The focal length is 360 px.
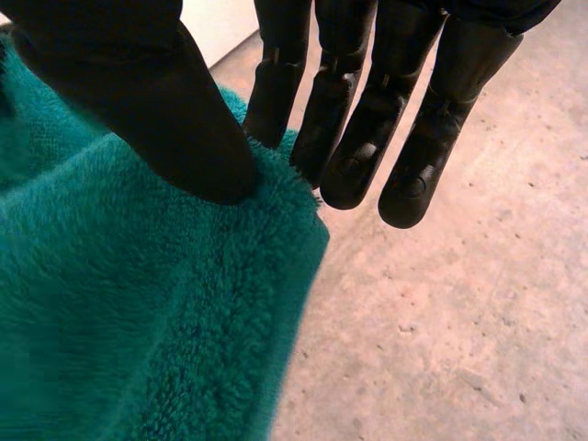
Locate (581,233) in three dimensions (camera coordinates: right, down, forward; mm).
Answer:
(528, 30, 651)

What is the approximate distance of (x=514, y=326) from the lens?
590 mm

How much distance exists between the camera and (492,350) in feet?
1.890

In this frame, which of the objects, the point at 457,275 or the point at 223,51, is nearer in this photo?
the point at 457,275

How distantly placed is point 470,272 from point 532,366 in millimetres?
167

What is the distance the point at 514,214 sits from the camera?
682 mm

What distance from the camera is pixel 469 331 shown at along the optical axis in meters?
0.594

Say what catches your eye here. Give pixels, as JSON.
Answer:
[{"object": "towel", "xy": [139, 304]}]

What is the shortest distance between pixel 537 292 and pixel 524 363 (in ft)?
0.409

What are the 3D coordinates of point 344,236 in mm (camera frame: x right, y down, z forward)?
(103, 36, 692)

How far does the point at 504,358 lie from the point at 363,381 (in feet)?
0.745

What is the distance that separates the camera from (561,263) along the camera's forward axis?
0.631 metres

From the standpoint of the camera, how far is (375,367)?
58.2cm

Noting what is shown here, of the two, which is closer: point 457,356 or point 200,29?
point 457,356

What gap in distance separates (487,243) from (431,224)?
0.339ft

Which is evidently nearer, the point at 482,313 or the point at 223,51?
the point at 482,313

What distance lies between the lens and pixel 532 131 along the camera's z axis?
2.510ft

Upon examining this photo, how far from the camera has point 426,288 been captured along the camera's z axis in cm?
63.3
